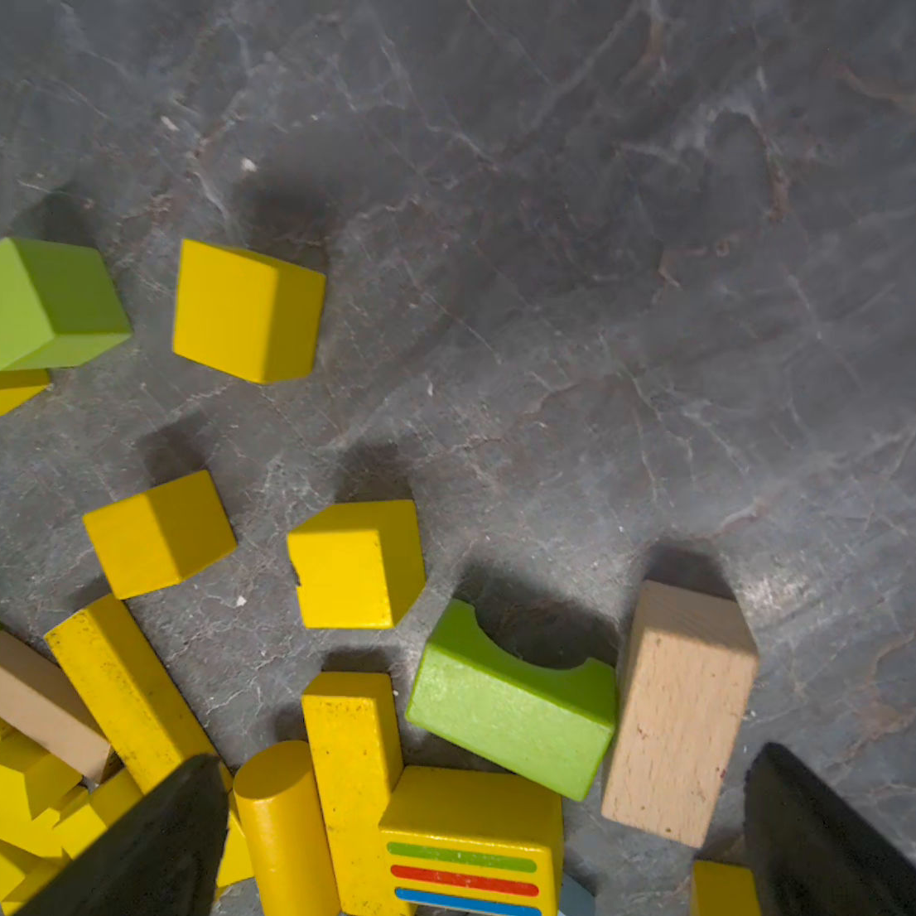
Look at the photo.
(1) To wedge a folded napkin into the gap between the plain tan wooden block located at 677,714 and the green arch-cut block located at 509,701, which side of the plain tan wooden block located at 677,714 should it go against, from the camera's view: left or right?
Solution: Left
(2) Which border of the image, right or left, is farther from the plain tan wooden block located at 677,714?
Solution: Left
